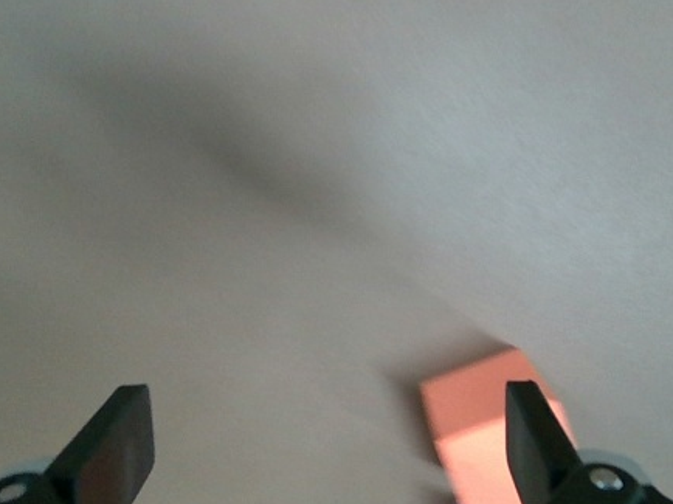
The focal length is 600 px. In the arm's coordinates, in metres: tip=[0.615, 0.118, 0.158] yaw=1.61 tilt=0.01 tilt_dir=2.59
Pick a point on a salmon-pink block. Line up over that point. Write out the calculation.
Salmon-pink block: at (483, 434)
Going straight down, the gripper lands at: (345, 251)
Gap right in the image ≈ 0.063 m
Gap up in the image ≈ -0.073 m
Image right, in the arm's axes = (cos(yaw), sin(yaw)) = (cos(1.61), sin(1.61)) = (-0.039, 0.999)
Image up, in the arm's axes = (-sin(yaw), cos(yaw)) = (-0.999, -0.039)
Move = gap right × image right + gap up × image up = 0.063 × (-0.039, 0.999) + (-0.073) × (-0.999, -0.039) = (0.070, 0.066) m
Goal = tip + move = (0.615, 0.118) + (0.070, 0.066) = (0.685, 0.184) m
Distance to move = √(0.070² + 0.066²) = 0.096 m
Lined up before moving (within 0.02 m)? 0.096 ≥ 0.02, so no
